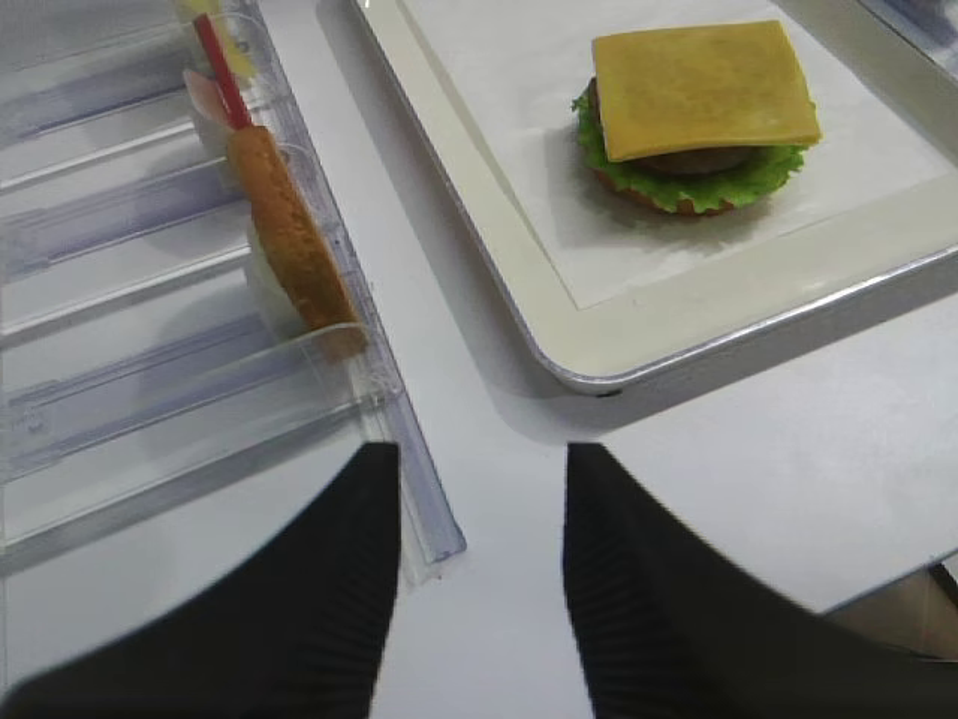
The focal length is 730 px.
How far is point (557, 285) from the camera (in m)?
0.342
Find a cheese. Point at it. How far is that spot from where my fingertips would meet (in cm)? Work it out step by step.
Where the fingertips would meet: pixel (487, 494), depth: about 12.1 cm
Cheese: pixel (710, 86), depth: about 33.9 cm
Ahead = object depth - fingertip depth = 33.9 - 12.1 = 21.8 cm
Right of the fingertips: about 10.4 cm
Down from the fingertips: about -13.8 cm
Straight-line distance = sqrt(ahead^2 + right^2 + down^2) = sqrt(21.8^2 + 10.4^2 + (-13.8)^2) = 27.8 cm
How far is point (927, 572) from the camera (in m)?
0.270
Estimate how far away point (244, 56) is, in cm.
45.5
